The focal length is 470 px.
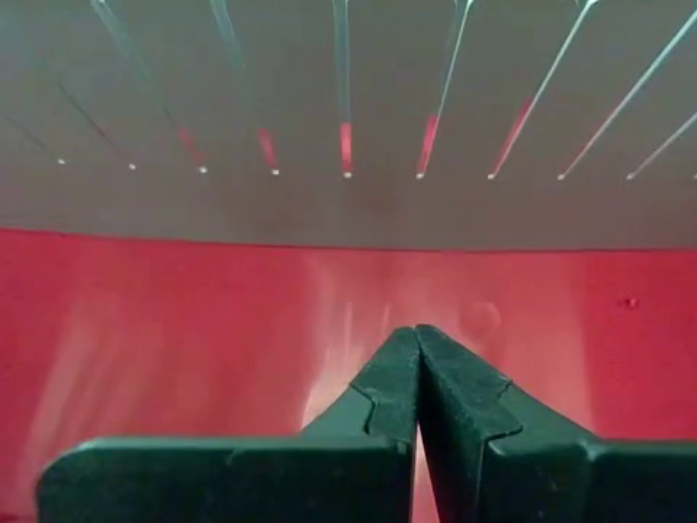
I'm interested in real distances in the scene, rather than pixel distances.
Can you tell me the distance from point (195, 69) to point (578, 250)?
0.242m

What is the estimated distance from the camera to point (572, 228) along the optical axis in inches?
10.26

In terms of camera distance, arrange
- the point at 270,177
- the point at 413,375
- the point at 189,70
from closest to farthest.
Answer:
the point at 413,375 → the point at 189,70 → the point at 270,177

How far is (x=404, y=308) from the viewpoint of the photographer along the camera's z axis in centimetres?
27.7

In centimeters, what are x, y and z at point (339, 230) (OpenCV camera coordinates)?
(-0.5, -1.8, 26.8)

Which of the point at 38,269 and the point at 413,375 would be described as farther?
the point at 38,269

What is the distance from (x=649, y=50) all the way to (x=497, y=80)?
4.8cm

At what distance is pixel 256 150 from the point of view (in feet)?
0.657

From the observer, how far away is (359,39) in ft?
0.475

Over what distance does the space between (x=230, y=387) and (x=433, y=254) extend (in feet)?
0.466

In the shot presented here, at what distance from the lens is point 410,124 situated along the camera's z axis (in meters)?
0.181

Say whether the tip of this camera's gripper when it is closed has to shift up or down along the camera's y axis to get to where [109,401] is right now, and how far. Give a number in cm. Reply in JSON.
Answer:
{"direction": "down", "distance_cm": 5.6}

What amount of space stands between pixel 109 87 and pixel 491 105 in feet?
0.447

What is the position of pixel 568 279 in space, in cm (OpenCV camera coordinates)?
(13.7, 1.1, 28.4)

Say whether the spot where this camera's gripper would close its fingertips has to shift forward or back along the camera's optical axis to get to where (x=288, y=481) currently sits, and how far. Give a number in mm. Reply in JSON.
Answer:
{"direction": "back", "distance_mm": 74}

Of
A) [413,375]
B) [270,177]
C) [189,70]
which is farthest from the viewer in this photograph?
[270,177]

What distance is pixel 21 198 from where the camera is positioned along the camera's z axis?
24.8cm

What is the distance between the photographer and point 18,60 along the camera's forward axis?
16.0cm

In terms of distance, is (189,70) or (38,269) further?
(38,269)

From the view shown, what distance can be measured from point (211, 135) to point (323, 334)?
0.128 metres

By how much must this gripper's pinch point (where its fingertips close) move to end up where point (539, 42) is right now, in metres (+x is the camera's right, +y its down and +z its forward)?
(0.043, -0.088, 0.034)

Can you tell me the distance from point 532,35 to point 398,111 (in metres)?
0.052

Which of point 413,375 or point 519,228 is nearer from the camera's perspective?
point 413,375

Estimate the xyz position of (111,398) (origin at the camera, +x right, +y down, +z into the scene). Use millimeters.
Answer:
(-128, 75, 260)

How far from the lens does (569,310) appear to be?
0.277 meters

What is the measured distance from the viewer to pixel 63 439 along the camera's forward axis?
0.254m

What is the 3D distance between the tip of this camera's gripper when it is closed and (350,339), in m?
0.165
